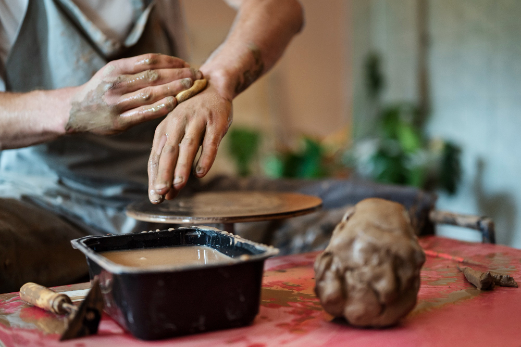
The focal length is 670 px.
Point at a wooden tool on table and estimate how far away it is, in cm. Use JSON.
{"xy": [64, 306], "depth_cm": 65.9}
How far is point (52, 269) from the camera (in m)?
0.972
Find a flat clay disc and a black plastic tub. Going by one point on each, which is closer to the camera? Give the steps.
Flat clay disc: pixel (225, 208), depth ~ 92.5 cm
Black plastic tub: pixel (178, 284), depth ~ 59.5 cm
Comparison: 59.5 < 92.5
Closer to the camera: black plastic tub
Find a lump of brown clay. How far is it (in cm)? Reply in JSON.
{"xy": [371, 266], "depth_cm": 60.5}
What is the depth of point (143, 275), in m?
0.582
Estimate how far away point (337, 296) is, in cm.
61.2
